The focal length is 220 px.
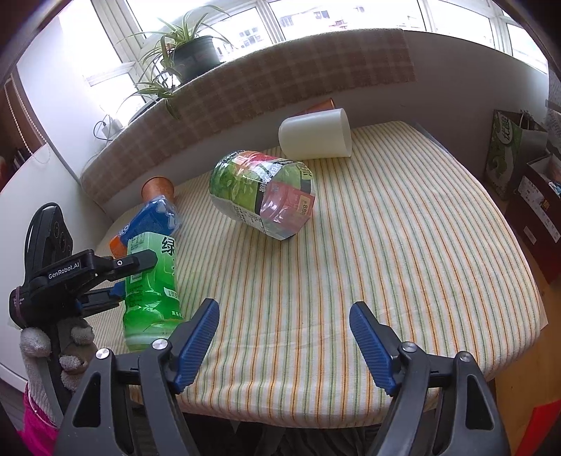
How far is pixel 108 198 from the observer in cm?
50.8

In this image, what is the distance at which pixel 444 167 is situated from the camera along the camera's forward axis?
214 millimetres

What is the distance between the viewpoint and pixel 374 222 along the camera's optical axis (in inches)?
8.14

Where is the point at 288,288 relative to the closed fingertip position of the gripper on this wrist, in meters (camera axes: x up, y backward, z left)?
(-0.005, -0.067, -0.005)

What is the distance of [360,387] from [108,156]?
68.0cm

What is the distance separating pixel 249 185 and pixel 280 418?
0.202 meters

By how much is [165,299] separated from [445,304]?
0.795 ft

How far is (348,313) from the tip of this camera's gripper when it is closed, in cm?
6.6

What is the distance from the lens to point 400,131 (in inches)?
11.56

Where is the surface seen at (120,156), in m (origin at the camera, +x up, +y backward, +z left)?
(0.227, -0.411, 0.418)

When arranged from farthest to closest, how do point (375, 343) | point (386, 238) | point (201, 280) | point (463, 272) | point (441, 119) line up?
point (441, 119) → point (201, 280) → point (386, 238) → point (463, 272) → point (375, 343)

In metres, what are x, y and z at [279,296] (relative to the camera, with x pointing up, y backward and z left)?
(-0.049, -0.194, 0.002)

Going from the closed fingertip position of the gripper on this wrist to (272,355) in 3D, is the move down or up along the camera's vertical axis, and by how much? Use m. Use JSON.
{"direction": "down", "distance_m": 0.056}

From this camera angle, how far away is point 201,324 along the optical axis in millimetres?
89

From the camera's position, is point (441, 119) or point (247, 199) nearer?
point (247, 199)

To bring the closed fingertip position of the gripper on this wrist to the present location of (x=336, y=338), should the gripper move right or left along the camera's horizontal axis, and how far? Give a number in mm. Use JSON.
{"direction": "right", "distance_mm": 41}

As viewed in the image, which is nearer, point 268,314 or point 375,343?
point 375,343

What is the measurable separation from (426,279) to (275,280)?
0.140 metres

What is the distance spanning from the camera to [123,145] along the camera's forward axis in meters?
0.390

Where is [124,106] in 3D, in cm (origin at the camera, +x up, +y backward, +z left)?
(68.1, -69.1, 77.7)

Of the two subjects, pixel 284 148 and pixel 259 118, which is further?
pixel 259 118

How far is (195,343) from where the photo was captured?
7.9 centimetres

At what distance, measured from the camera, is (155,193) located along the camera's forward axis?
1.083 feet

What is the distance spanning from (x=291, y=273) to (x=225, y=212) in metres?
0.105

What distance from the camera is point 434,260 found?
0.520ft

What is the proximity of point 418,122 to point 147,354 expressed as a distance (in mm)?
559

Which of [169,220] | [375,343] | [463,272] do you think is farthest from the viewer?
[169,220]
